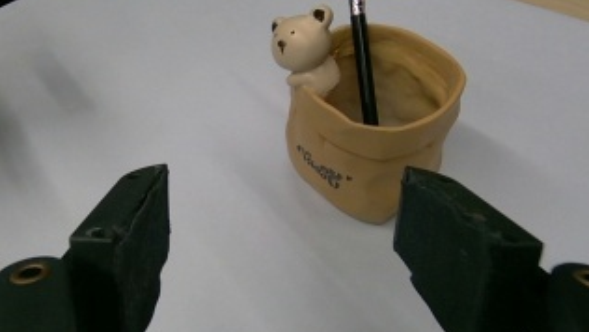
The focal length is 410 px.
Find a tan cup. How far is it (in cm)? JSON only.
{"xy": [349, 155], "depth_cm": 18.5}
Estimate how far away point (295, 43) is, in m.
0.174
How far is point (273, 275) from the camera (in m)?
0.215
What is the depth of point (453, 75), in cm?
18.0
